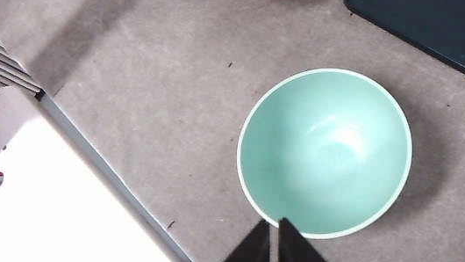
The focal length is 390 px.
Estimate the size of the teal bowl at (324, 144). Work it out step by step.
True span ≈ 12.8 cm
Edge pixels: (237, 153), (411, 153)
Span in pixels = 411 − 237 = 174 px
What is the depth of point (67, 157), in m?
0.408
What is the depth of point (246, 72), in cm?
37.4
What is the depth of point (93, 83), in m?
0.433
